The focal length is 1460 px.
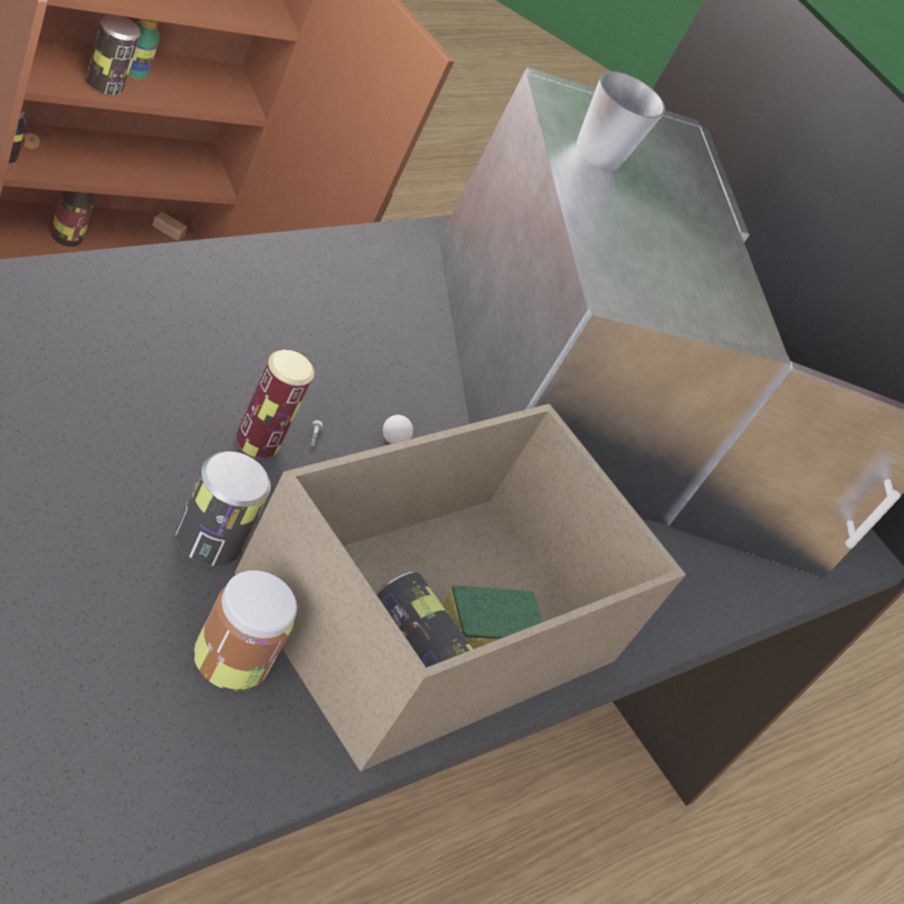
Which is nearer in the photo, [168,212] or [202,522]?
[202,522]

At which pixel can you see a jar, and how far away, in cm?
(245, 630), 140.4 cm

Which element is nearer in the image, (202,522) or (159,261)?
(202,522)

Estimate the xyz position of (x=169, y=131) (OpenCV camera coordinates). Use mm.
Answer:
(-541, -613, 2800)

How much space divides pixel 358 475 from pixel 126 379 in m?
0.341

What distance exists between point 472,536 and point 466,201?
21.64 inches

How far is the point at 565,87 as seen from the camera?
195.8 cm

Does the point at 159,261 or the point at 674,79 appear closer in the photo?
the point at 159,261

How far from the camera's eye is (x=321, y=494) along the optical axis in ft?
5.019

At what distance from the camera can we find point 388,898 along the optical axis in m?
2.134

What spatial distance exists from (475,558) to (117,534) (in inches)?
16.70

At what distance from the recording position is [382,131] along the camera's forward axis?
2.433m

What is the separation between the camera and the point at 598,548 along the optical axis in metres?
1.681

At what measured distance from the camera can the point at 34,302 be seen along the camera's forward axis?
172.7 cm

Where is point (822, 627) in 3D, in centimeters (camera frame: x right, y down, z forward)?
(55.4, 26.3, 218.9)

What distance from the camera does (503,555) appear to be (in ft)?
5.749

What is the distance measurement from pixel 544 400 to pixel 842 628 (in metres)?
0.720

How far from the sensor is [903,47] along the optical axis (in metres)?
3.868
